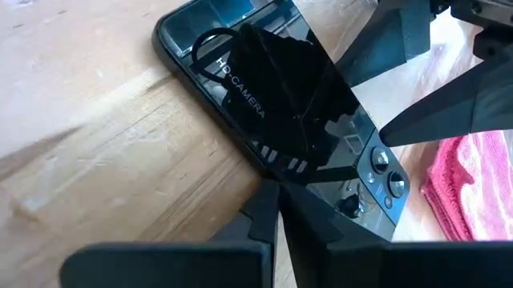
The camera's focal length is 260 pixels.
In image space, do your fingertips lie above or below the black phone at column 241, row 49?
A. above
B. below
B.
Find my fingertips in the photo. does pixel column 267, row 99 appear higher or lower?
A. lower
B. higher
B.
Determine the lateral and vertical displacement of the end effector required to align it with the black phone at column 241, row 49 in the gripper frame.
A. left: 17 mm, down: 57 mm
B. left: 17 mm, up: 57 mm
B.
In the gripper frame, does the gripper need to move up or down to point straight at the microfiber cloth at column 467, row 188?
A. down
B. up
A.
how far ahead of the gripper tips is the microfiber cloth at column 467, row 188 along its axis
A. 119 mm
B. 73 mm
B.
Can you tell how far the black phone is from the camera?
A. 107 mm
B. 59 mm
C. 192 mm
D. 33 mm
A.
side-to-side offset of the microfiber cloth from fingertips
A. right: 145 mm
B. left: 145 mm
A.
